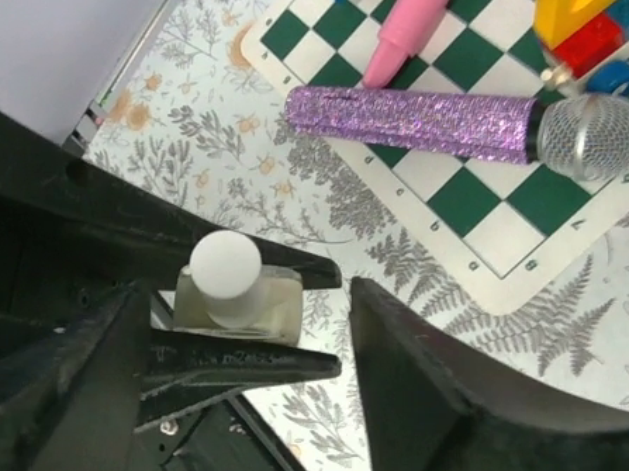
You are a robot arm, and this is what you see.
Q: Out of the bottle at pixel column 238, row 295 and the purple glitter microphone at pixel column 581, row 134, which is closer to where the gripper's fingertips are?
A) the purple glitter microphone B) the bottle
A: B)
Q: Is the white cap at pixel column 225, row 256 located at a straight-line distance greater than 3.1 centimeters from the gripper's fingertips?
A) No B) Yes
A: A)
